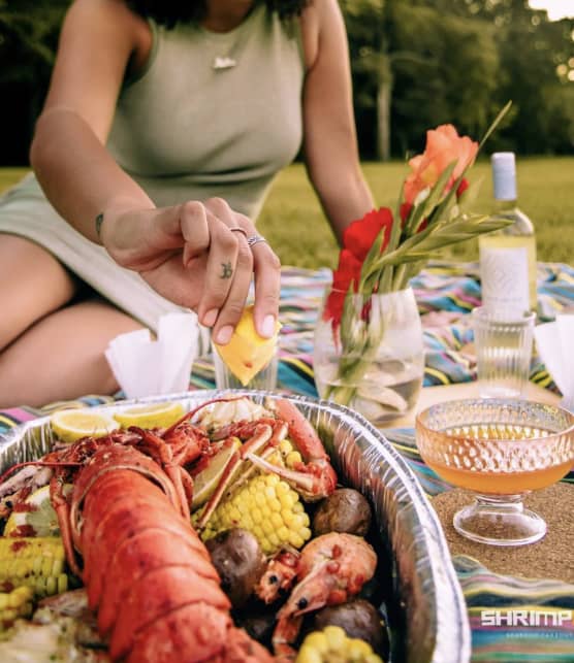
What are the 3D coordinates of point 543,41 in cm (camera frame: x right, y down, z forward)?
(404, -457, 1193)

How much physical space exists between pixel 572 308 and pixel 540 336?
2.04ft

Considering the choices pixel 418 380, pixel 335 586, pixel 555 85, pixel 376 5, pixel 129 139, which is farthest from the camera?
pixel 555 85

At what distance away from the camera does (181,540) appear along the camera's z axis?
596 mm

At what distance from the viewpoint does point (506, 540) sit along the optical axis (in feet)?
2.67

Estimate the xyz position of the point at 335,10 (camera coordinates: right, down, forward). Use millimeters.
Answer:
(129, -863, 2037)

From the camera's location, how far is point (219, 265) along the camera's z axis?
0.81m

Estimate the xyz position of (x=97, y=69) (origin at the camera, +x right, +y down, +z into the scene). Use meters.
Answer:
(-0.40, -0.56, 1.61)

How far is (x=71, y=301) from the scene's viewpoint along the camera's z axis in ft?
5.85

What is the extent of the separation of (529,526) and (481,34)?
1466cm

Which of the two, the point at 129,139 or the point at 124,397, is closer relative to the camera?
the point at 124,397

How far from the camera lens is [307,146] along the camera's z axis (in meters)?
2.12

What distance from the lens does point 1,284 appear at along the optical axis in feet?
5.18

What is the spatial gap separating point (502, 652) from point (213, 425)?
1.40 feet

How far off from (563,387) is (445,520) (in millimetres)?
366

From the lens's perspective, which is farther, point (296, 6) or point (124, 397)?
point (296, 6)

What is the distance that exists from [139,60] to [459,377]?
104cm

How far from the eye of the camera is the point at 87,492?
0.69 meters

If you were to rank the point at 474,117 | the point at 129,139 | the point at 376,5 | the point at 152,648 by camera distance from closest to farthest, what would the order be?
the point at 152,648 < the point at 129,139 < the point at 376,5 < the point at 474,117

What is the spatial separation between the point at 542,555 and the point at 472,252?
2.85m

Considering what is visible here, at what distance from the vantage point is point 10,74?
903cm

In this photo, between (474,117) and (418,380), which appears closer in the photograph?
(418,380)

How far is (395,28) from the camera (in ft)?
43.5
